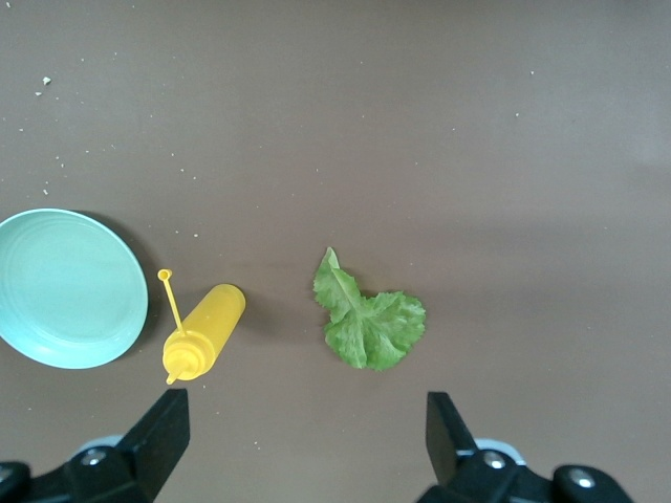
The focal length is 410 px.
Question: If this photo were rotated 90 degrees counterclockwise, would the yellow plastic squeeze bottle at (192, 348) be above or below the leaf?
Answer: below

Question: Tracing a straight line with your finger from the leaf toward the yellow plastic squeeze bottle at (192, 348), do you move right or left?
Answer: left

